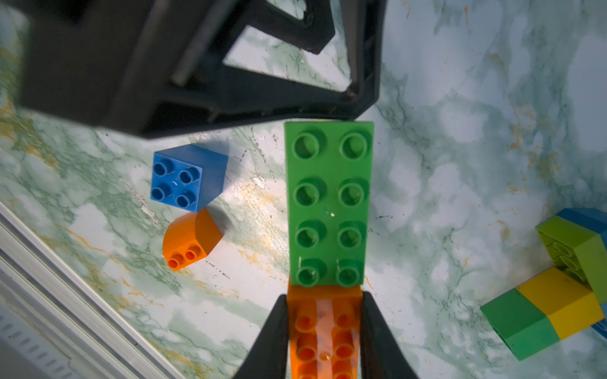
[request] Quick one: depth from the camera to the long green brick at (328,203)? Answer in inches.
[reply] Around 3.1 inches.
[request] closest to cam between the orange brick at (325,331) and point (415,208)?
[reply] That's the orange brick at (325,331).
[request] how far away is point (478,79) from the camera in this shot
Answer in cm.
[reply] Point (478,79) sits about 15.6 centimetres away.
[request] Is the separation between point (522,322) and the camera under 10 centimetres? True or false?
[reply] false
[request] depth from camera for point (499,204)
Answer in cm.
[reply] 18.3 centimetres or so.
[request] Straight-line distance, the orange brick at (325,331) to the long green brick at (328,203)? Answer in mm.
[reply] Looks like 51 millimetres.
